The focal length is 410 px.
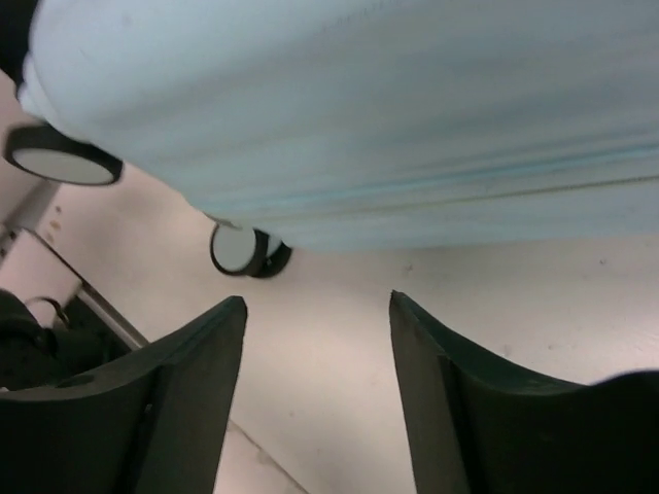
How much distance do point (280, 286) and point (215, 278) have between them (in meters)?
0.078

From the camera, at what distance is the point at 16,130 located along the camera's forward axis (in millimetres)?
207

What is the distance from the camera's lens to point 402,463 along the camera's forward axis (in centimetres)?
27.4

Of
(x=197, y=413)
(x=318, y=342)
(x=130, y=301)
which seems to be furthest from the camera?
(x=130, y=301)

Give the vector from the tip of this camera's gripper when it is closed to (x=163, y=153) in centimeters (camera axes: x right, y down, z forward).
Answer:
(-7.0, -6.2, 3.1)

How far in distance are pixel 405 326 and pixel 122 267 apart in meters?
0.442

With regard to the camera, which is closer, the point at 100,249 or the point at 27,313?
the point at 27,313

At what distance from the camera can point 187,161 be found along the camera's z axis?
0.604 ft

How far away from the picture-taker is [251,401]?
1.115 ft

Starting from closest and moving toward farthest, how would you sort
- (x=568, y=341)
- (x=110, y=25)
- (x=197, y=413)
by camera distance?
(x=197, y=413) → (x=110, y=25) → (x=568, y=341)

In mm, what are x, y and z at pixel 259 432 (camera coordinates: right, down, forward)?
(-58, 148, 328)

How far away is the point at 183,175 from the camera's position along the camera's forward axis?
19.7 cm

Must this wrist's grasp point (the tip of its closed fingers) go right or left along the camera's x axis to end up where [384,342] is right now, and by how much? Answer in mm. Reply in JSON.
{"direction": "right", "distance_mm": 45}

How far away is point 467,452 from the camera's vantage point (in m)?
0.065

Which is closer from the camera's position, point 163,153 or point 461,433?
point 461,433

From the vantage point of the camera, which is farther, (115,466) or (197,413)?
(197,413)

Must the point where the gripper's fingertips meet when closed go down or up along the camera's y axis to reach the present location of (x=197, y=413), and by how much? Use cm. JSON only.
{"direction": "down", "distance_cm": 1.9}

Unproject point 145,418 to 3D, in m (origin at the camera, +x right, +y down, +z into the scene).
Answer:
(-0.032, 0.029, 0.070)

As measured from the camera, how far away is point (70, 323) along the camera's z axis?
479 mm

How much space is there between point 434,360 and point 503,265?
0.220m

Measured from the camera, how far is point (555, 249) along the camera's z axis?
27.0cm

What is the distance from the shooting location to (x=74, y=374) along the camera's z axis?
1.272 ft

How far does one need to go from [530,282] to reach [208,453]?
23.7 centimetres

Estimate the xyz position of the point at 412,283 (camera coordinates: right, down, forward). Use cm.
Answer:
(6.1, 2.5, 30.8)

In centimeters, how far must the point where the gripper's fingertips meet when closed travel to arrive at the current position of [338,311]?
18.3

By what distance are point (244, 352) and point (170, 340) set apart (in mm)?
270

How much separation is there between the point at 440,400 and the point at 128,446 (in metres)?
0.056
